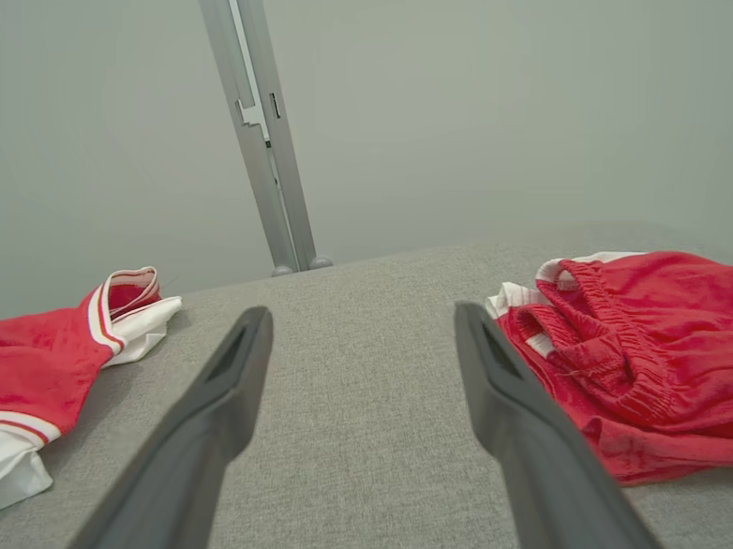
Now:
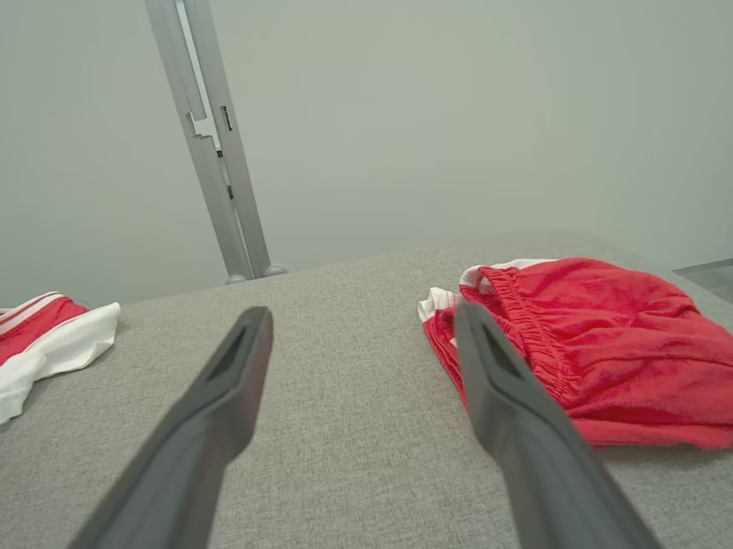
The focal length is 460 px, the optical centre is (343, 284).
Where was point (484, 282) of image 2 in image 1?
[564, 277]
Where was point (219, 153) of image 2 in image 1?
[268, 142]
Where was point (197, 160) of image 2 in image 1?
[244, 149]
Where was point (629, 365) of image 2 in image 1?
out of view
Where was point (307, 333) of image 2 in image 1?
[366, 330]
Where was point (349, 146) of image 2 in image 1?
[399, 134]
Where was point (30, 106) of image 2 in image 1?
[81, 96]
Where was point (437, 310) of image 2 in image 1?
[510, 307]
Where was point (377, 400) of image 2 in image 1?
[448, 405]
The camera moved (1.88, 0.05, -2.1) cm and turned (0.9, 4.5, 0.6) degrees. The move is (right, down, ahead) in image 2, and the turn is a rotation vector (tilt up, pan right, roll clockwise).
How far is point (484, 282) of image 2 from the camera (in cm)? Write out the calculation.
In image 1: (564, 277)
Lens distortion: small
Corrected for the turn = (564, 277) rotated by (-0.9, -4.5, -0.6) degrees = (521, 282)
Shift in x = 521 - 484 = 37 px
Pixels from centre = 521 - 343 = 178 px
Depth = (focal length * move right - pixels from centre * move ahead) / shift = (460 * 1.88 - 178 * (-2.1)) / 37 = (864.8 - (-373.8)) / 37 = 1238.6 / 37 = 33.5 cm
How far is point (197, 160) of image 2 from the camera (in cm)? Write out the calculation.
In image 1: (244, 149)
Lens distortion: small
Corrected for the turn = (244, 149) rotated by (-0.9, -4.5, -0.6) degrees = (205, 155)
Shift in x = 205 - 197 = 8 px, too small to triangulate
Estimated depth ~ 69.2 cm
